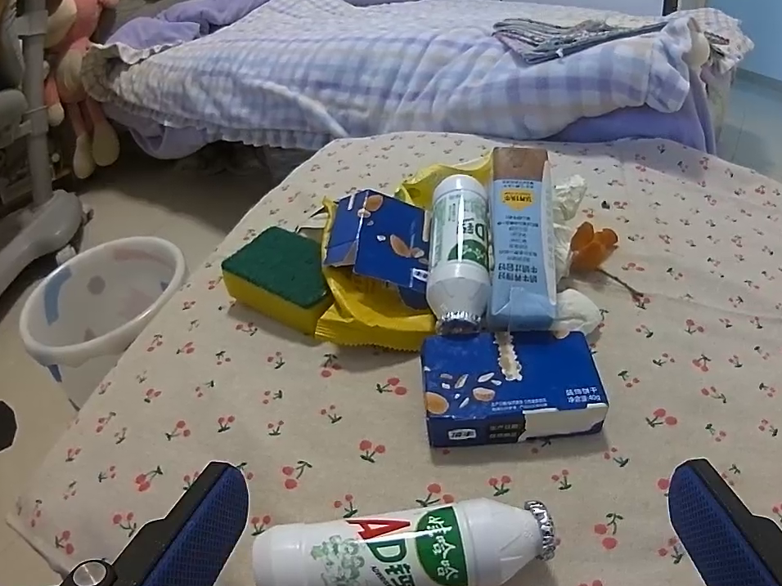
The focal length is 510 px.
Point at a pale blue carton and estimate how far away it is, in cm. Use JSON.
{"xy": [523, 244], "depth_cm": 28.2}
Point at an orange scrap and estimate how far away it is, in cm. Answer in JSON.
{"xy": [595, 242], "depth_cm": 37.0}
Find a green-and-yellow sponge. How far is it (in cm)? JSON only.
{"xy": [276, 274], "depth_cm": 31.7}
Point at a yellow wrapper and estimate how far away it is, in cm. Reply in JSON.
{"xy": [368, 311], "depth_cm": 30.0}
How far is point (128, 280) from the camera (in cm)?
47.5
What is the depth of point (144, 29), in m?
1.132
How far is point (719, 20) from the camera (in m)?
1.393
